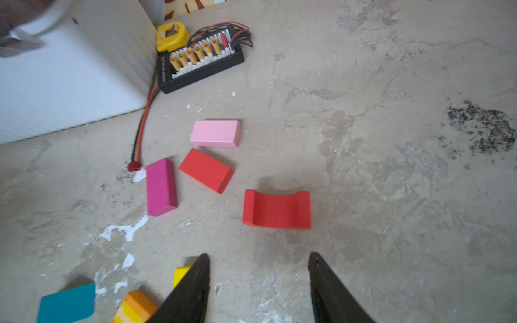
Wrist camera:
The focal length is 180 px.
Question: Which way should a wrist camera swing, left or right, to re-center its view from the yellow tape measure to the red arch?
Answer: right

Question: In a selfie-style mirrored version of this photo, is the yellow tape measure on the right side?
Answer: yes

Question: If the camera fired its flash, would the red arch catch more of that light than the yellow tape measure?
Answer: yes

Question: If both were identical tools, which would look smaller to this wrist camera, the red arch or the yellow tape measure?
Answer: the yellow tape measure

